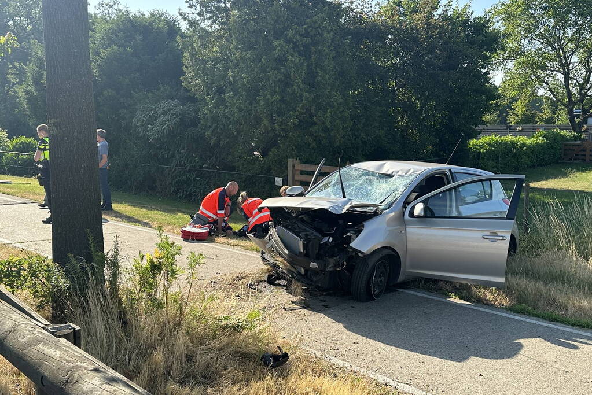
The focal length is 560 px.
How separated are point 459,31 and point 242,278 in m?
14.9

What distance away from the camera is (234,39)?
15578 millimetres

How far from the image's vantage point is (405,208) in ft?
23.3

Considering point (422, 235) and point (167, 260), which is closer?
point (167, 260)

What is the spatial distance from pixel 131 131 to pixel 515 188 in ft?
52.2

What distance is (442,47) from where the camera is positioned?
59.4 ft

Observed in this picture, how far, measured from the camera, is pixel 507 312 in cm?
666

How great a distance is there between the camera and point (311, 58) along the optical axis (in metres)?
15.0

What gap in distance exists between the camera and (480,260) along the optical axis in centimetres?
668

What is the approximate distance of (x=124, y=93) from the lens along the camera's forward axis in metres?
21.0

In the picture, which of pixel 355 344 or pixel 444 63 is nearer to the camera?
pixel 355 344

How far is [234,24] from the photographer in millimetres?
15508

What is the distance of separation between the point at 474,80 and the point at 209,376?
1670cm

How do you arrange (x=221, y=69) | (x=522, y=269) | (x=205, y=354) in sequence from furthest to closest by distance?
(x=221, y=69)
(x=522, y=269)
(x=205, y=354)

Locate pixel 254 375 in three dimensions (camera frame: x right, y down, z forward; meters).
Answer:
(-0.33, 1.41, 4.40)

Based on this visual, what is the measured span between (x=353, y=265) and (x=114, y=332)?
125 inches

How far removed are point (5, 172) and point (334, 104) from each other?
17.6m

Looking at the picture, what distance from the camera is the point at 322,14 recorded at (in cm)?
1520

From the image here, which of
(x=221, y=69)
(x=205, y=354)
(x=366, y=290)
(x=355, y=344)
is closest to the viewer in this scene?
(x=205, y=354)

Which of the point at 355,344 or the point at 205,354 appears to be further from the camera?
the point at 355,344

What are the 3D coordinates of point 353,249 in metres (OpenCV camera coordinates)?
(0.67, 0.60, 6.48)

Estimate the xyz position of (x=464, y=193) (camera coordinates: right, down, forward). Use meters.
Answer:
(2.22, -0.05, 7.34)

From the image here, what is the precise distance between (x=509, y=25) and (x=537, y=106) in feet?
120
